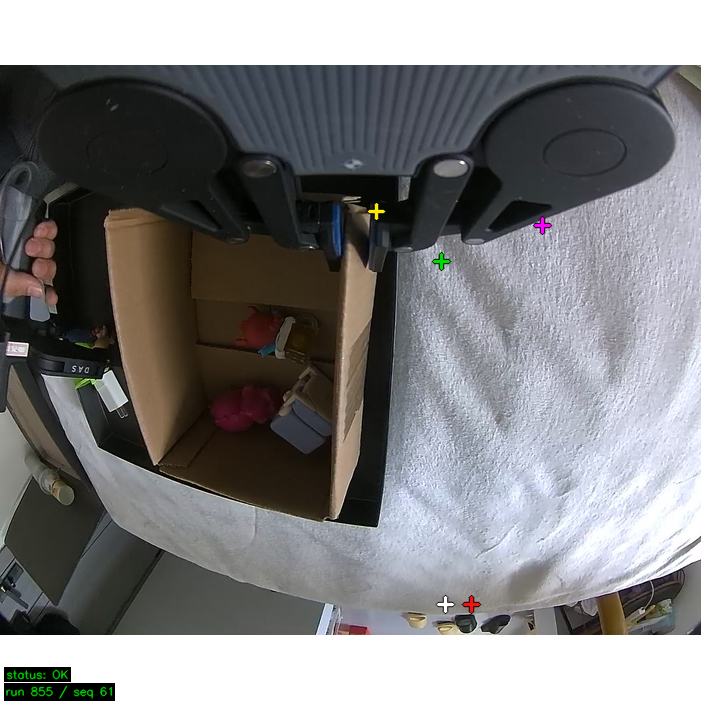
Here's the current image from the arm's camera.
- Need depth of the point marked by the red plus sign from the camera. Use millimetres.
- In this image, the depth of the point marked by the red plus sign is roughly 420 millimetres.
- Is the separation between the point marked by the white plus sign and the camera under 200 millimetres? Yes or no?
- no
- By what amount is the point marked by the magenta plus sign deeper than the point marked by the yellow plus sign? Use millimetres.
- Depth-wise, the point marked by the magenta plus sign exceeds the point marked by the yellow plus sign by 99 millimetres.
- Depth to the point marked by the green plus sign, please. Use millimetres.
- The depth of the point marked by the green plus sign is 220 millimetres.
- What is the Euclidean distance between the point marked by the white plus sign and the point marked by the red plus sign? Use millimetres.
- From the point marked by the white plus sign to the point marked by the red plus sign it is 48 millimetres.
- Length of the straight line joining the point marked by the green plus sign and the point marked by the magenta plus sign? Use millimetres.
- The distance from the point marked by the green plus sign to the point marked by the magenta plus sign is 83 millimetres.
